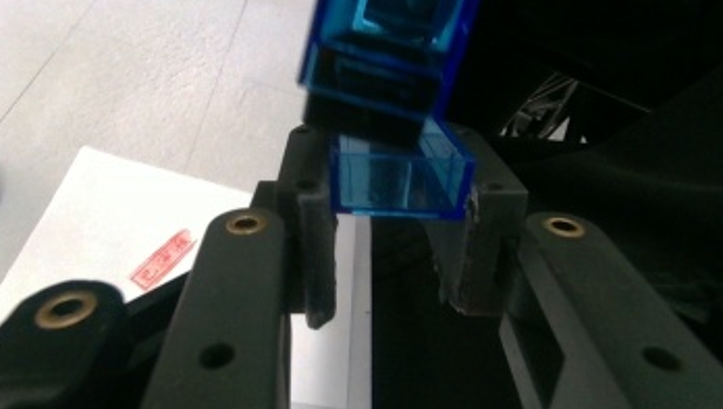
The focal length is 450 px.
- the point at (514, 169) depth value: 0.364 metres.
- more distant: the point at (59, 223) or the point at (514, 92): The point at (514, 92).
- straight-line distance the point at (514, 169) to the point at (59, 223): 0.309 metres.
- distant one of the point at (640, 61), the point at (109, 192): The point at (640, 61).
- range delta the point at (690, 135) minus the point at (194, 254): 0.090 metres.
